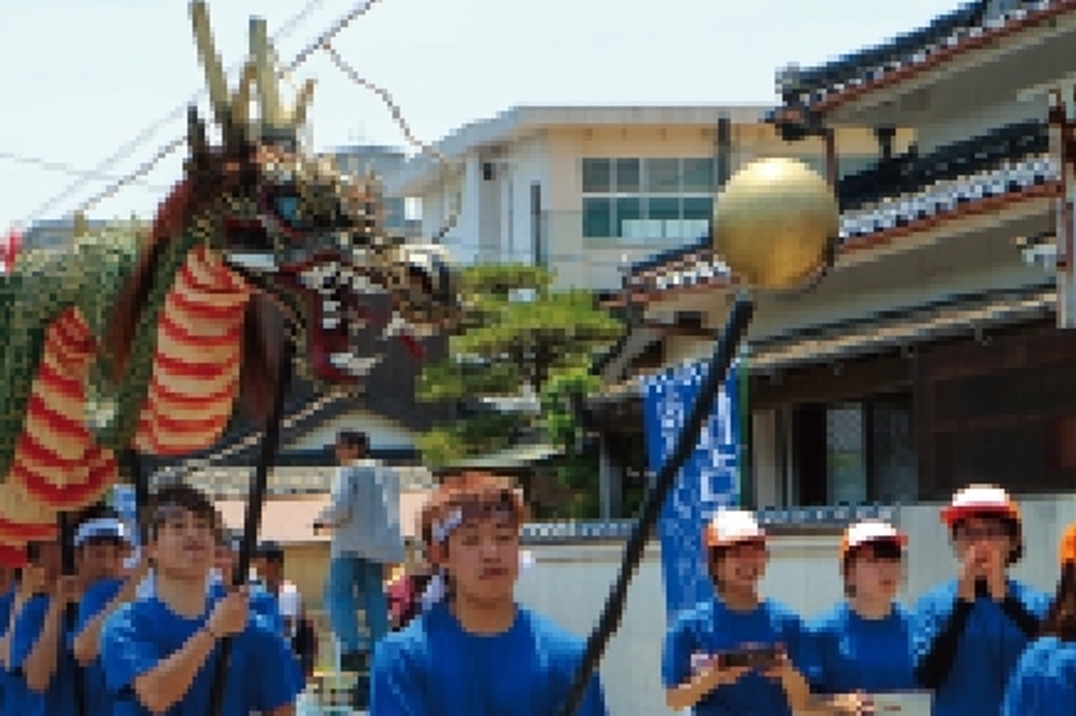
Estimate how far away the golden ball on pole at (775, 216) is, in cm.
457.4
